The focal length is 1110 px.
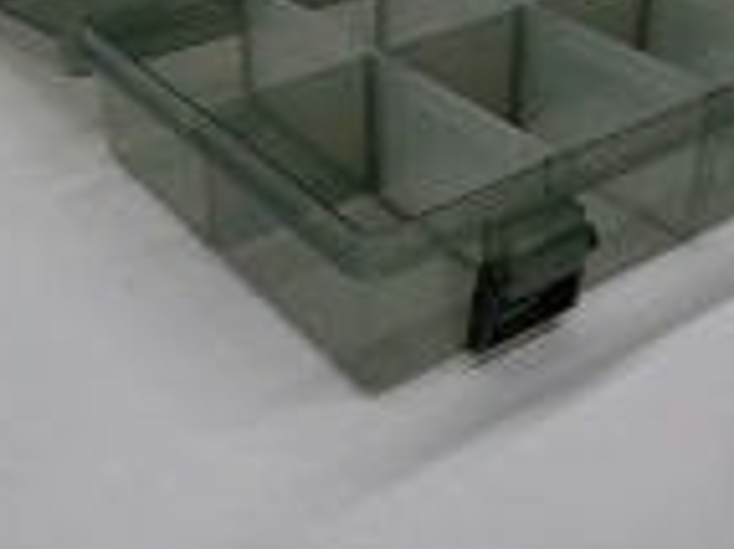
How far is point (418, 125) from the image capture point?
260mm

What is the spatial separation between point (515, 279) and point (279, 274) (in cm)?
5.5

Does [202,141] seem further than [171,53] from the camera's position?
No

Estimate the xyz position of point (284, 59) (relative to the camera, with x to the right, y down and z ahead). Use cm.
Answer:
(-2.2, -5.9, 30.0)

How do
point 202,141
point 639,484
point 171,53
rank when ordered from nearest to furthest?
point 639,484 < point 202,141 < point 171,53

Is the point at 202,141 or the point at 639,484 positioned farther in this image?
the point at 202,141

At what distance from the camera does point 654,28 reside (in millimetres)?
316

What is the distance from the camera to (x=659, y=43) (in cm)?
31.6

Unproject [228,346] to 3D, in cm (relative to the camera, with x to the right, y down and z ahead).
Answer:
(-3.0, 1.6, 24.2)

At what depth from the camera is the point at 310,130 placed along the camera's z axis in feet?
0.945

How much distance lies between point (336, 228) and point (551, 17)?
0.345ft

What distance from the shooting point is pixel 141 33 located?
30.4cm

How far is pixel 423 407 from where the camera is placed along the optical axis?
0.737 feet

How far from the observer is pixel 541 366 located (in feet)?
0.772

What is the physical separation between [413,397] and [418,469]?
0.066 ft

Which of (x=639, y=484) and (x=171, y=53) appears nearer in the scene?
(x=639, y=484)

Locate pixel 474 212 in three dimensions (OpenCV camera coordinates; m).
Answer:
(0.021, -0.012, 0.215)

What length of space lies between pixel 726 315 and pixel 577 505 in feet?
0.230

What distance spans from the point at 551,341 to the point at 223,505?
8.1cm

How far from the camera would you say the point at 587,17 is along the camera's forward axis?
30.5 centimetres

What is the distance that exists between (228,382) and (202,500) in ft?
0.108

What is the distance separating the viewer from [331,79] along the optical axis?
273mm

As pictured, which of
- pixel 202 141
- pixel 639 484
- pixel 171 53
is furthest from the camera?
pixel 171 53
